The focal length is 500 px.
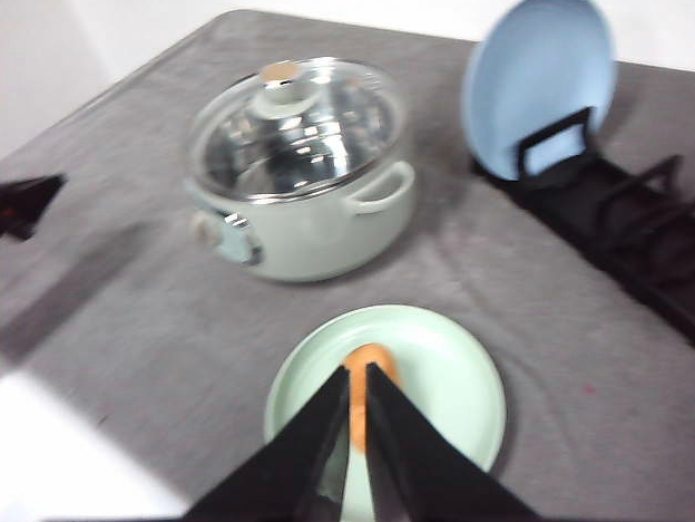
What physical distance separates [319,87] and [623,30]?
495mm

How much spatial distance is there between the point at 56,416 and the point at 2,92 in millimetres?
1242

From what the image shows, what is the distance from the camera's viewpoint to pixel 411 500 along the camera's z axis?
0.233 ft

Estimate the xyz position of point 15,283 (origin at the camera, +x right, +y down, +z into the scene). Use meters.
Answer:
(-0.417, 0.029, 0.643)

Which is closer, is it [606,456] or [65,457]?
[606,456]

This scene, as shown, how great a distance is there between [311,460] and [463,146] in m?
0.642

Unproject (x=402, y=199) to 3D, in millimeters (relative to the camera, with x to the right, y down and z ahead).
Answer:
(55, -61, 496)

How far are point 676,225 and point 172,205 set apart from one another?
0.606m

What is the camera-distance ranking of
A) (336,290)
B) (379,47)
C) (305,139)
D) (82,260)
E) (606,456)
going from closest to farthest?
(606,456), (336,290), (305,139), (82,260), (379,47)

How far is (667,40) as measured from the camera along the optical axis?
697 mm

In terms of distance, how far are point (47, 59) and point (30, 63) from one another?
0.048 meters

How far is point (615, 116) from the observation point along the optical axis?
0.662 metres

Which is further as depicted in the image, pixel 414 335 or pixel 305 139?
pixel 305 139

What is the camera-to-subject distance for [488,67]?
534mm

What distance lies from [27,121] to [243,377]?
1.357 m

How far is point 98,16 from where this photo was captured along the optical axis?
4.692 feet

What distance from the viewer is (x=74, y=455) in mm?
478

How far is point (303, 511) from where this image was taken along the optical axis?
0.068 meters

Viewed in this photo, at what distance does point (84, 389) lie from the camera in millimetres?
523

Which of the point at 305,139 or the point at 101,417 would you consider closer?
the point at 101,417

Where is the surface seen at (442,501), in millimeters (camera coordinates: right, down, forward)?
(13, 33, 70)

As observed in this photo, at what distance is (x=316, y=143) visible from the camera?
605 millimetres

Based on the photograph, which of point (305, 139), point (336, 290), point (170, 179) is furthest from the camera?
point (170, 179)
